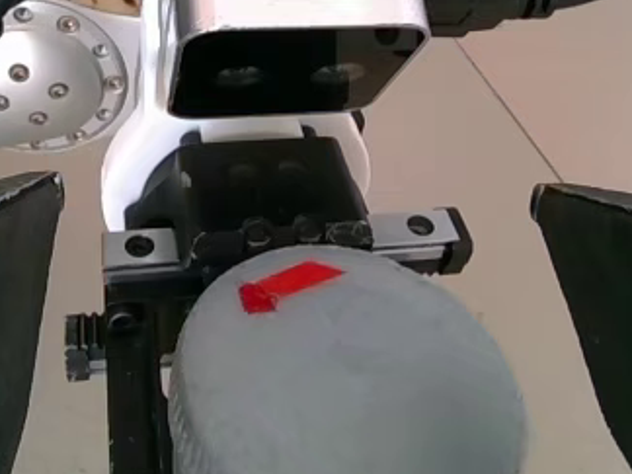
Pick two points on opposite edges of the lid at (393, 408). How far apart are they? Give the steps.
True size ≈ 4.4 cm
Opposite edges: (170, 408), (525, 408)
Size in pixels = 525 - 170 = 355 px
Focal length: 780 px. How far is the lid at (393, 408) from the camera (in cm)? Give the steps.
Distance from the camera = focal length * true size / size in pixels = 780 * 4.4 / 355 = 9.7 cm
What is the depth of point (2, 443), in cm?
7.9
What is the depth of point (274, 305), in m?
0.11
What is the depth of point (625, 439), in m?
0.08
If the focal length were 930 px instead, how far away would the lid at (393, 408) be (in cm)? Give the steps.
Distance from the camera = focal length * true size / size in pixels = 930 * 4.4 / 355 = 11.5 cm
